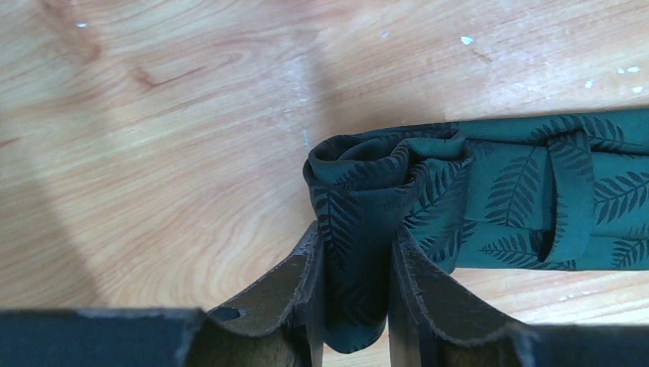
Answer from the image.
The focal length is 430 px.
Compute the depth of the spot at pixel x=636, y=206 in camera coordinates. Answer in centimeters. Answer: around 15.2 cm
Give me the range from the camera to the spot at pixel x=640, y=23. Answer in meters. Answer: around 0.137 m
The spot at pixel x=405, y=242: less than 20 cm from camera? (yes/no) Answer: yes
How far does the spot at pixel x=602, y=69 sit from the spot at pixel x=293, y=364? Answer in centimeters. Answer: around 14.6 cm
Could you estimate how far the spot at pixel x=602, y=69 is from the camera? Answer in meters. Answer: around 0.144 m
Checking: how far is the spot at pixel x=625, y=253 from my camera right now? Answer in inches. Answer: around 6.4 in
